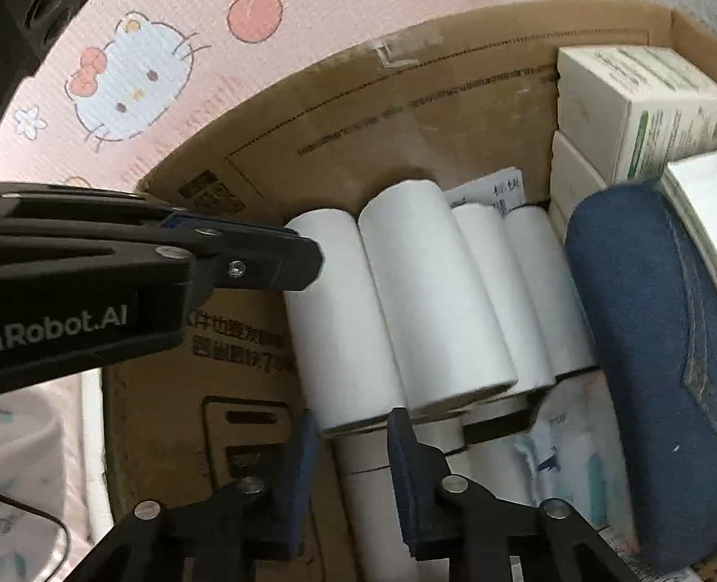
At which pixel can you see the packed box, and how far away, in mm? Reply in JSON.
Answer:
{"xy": [459, 78], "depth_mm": 121}

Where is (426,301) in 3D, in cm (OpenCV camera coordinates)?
(2.7, 0.4, 13.4)

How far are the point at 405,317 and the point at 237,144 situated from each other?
10.2 cm

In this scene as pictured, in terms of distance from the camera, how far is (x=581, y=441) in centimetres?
14.2

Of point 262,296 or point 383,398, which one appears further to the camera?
point 262,296

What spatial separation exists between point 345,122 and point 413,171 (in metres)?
0.043

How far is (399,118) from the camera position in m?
0.136

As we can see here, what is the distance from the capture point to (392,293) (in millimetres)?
145

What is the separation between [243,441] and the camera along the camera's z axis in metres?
0.131

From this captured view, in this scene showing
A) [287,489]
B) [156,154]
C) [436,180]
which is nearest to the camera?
[287,489]

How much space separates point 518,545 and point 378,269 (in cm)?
12.1

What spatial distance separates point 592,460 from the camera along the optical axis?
5.33 inches

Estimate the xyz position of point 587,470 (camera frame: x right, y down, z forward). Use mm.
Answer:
(123, 90, 135)

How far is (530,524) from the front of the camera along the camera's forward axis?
5.7cm

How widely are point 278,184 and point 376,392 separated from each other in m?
0.103

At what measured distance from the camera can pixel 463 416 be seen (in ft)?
0.611

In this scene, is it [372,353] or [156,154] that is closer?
[372,353]

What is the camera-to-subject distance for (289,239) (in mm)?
117
